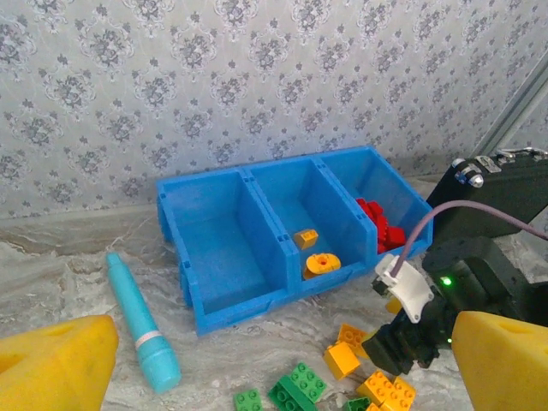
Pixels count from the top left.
### Which way along the image's horizontal axis does the blue tray located at column 231, row 220 need to go to meet the black briefcase located at column 509, row 181? Reply with left or right.
right

### In the photo, is the orange lego located at column 339, row 357 right or left of the blue tray located at column 231, row 220?
right

### Horizontally in the photo, is the path from the orange-yellow brick located at column 378, row 387 to the teal tube located at column 158, row 363 to the right or to the left?
left

### If the teal tube located at column 158, row 363 is the reference, is the blue tray located at column 231, row 220 closer to the camera or farther away?
farther

### Is the orange lego located at column 339, row 357 narrow enough for fingers limited to a 3 cm opening?
no

### Assuming the blue tray located at column 231, row 220 stays put, should the orange lego located at column 339, row 357 be carried down or up in the picture to reach it?
up

